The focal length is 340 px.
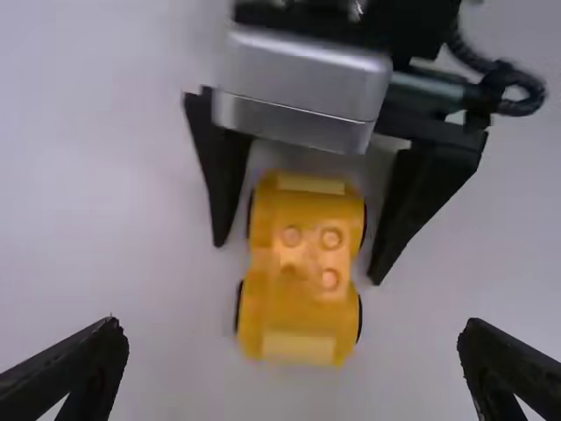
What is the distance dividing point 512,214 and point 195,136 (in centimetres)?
18.0

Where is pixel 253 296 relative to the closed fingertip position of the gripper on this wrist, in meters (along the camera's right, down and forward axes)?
(-0.015, 0.001, 0.053)

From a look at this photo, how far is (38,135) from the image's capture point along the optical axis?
192 millimetres

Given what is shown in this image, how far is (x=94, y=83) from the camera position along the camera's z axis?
199 mm

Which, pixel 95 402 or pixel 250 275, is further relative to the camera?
pixel 250 275

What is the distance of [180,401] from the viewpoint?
0.169m

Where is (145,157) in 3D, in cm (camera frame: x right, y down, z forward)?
(-8.1, -3.2, 19.2)

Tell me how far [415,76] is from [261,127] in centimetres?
6.6

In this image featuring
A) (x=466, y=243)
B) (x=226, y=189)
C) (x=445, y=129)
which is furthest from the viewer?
(x=466, y=243)

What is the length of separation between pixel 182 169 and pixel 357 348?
0.445ft

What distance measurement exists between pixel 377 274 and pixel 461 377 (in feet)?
0.241

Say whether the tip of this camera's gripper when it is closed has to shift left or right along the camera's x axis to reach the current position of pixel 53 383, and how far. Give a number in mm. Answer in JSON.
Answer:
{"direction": "left", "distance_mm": 47}

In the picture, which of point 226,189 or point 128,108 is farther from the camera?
point 128,108

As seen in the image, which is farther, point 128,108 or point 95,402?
point 128,108

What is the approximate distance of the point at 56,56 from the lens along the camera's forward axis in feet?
0.661

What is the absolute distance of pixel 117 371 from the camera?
3.61 inches

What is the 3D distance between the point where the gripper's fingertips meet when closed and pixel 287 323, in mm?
49

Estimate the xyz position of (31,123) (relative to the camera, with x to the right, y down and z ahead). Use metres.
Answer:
(-0.146, -0.052, 0.193)

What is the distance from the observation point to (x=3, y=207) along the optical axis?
0.600 feet

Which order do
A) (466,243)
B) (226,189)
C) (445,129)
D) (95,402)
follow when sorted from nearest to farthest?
(95,402), (445,129), (226,189), (466,243)

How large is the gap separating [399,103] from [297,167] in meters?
0.076

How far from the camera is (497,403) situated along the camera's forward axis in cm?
8.0

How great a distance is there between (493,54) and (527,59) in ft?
0.073

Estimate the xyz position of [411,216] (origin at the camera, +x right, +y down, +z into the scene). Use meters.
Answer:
(0.054, 0.001, 0.151)

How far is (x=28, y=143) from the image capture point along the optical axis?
0.190 m

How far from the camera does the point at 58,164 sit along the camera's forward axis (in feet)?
0.620

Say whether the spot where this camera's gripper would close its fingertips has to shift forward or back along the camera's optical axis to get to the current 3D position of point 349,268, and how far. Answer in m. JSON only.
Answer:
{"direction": "forward", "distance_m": 0.053}
